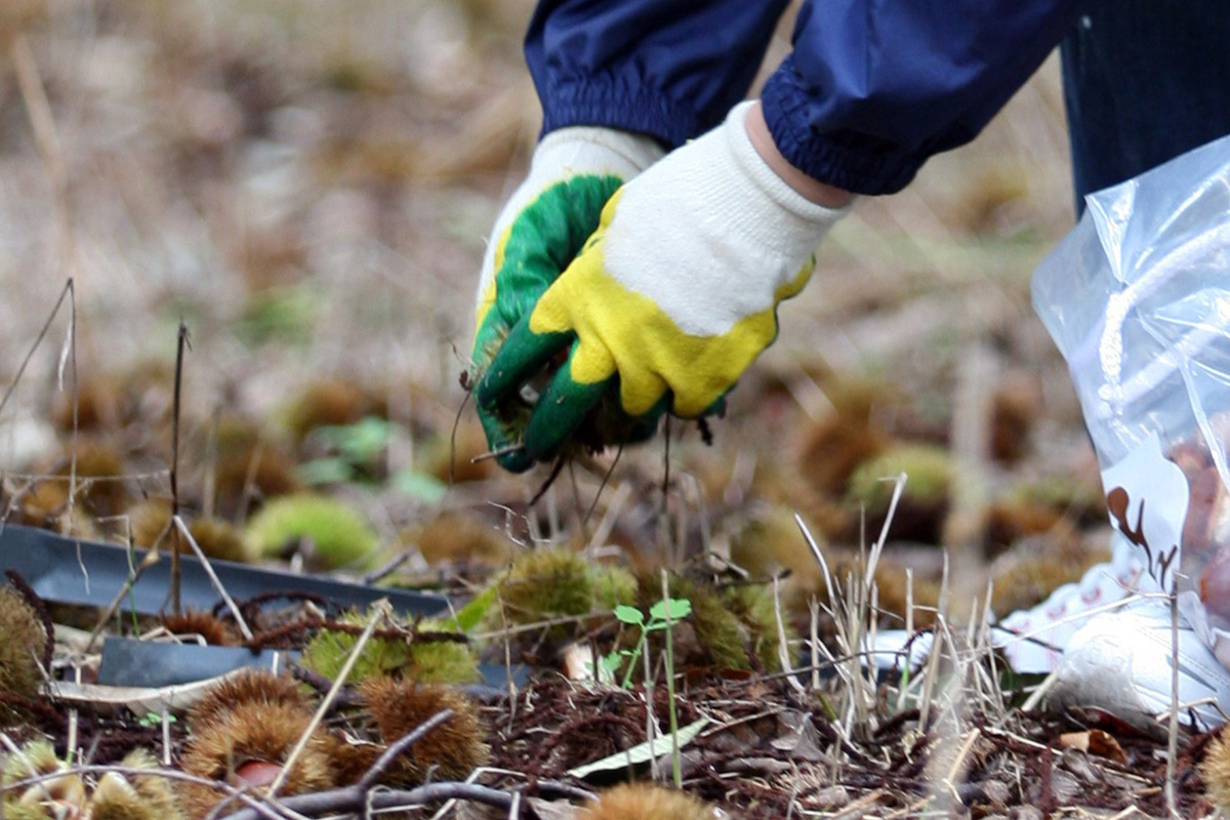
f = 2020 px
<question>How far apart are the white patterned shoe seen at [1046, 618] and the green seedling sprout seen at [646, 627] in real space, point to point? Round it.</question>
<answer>28 centimeters.</answer>
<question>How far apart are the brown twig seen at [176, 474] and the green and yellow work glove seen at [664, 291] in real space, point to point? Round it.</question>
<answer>27 centimeters.</answer>
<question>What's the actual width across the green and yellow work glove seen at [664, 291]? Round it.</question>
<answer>10 centimeters.</answer>
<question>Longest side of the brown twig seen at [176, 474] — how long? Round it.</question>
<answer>14 centimeters.</answer>
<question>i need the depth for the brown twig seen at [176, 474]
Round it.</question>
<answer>103 centimeters.</answer>
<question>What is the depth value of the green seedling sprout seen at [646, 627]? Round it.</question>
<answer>86 centimeters.</answer>
